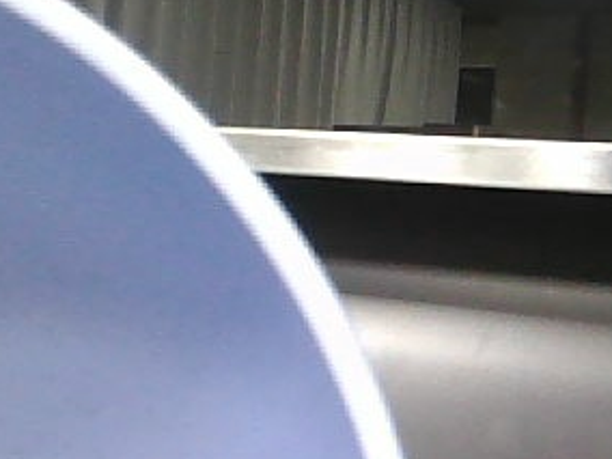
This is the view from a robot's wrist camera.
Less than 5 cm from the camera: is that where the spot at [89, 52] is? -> no
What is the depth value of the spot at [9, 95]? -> 13.1 cm
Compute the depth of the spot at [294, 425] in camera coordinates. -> 13.7 cm
